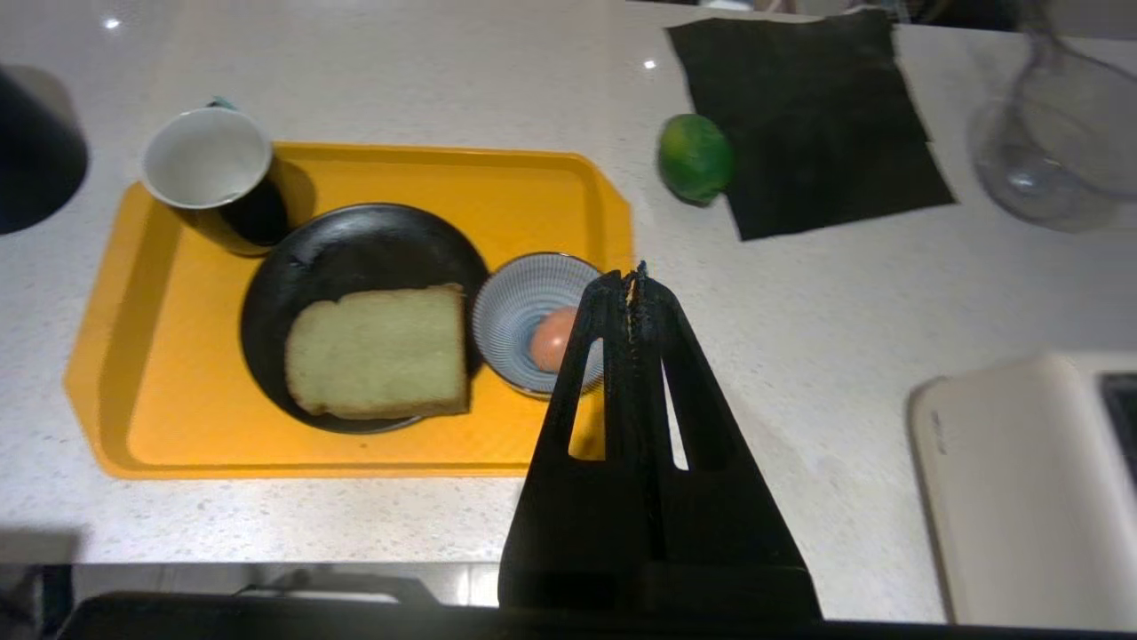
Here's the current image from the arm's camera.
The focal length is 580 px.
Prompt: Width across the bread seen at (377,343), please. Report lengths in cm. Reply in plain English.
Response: The width across the bread seen at (377,343) works out to 13.6 centimetres.

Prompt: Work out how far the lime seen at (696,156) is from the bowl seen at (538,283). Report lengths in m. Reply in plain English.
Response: Between the lime seen at (696,156) and the bowl seen at (538,283), the distance is 0.185 metres.

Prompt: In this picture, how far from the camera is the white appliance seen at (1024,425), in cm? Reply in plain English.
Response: Relative to the camera, the white appliance seen at (1024,425) sits at a depth of 37.1 centimetres.

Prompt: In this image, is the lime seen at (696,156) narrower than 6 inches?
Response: Yes

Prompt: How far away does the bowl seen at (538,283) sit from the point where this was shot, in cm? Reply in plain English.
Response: From the viewpoint of this photo, the bowl seen at (538,283) is 46.8 centimetres away.

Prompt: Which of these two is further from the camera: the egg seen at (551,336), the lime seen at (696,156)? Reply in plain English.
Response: Between the egg seen at (551,336) and the lime seen at (696,156), the one lying at greater depth is the lime.

